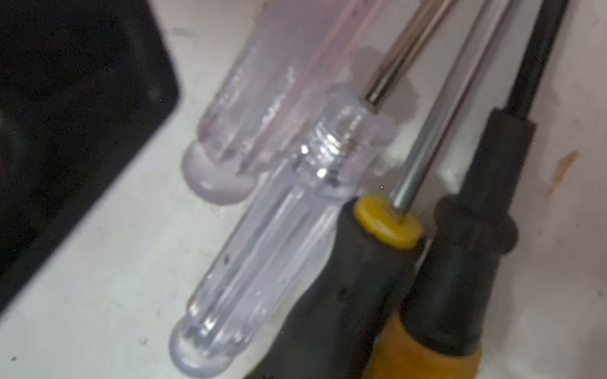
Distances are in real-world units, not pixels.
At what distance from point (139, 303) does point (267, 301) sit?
42 mm

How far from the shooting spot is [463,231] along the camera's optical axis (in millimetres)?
90

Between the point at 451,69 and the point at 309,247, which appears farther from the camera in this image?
the point at 309,247

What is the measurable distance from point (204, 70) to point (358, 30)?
40 mm

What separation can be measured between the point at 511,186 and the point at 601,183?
0.059 ft

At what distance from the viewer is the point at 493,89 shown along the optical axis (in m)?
0.092

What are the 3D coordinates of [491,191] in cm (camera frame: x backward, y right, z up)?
(-8.8, 3.4, 0.0)

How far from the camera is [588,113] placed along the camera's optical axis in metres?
0.085

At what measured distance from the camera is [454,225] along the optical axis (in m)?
0.091

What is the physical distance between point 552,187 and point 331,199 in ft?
0.145

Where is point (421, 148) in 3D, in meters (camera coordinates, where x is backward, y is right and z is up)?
(-0.099, 0.024, 0.008)

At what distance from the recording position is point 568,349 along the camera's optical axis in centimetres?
9.9

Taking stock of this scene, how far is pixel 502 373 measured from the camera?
10.7cm

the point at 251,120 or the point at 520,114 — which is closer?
the point at 520,114

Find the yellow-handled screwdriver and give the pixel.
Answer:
(502, 144)

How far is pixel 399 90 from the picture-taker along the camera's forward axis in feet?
0.334

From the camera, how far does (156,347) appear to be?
0.155 meters
